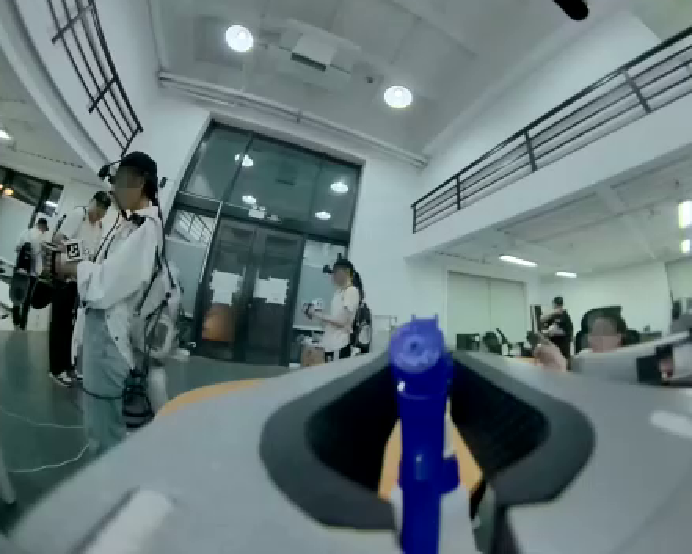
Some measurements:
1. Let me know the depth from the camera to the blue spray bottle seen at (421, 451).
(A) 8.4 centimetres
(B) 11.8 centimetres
(A)
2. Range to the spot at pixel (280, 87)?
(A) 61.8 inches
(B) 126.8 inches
(B)
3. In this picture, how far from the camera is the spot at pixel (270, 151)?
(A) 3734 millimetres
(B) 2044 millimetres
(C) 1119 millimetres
(A)
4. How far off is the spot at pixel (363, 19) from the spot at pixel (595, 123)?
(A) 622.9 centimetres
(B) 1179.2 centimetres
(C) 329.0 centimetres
(C)
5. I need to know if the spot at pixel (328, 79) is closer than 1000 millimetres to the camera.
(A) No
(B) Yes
(A)
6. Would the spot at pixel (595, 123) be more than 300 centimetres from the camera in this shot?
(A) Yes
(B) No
(B)
